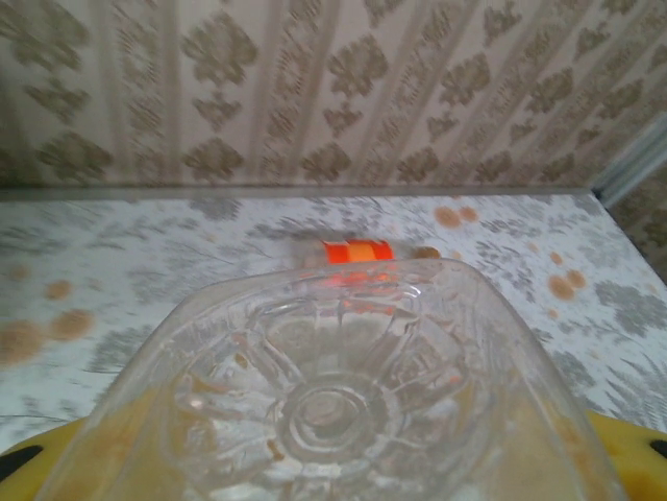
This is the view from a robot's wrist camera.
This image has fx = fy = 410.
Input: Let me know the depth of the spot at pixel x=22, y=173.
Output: 42.4 cm
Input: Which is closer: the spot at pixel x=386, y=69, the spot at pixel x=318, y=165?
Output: the spot at pixel x=386, y=69
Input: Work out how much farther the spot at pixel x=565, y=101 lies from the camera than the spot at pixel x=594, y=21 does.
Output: 9.8 cm
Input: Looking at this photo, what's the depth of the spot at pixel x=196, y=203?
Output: 46.4 cm
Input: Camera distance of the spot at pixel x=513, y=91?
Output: 51.4 cm
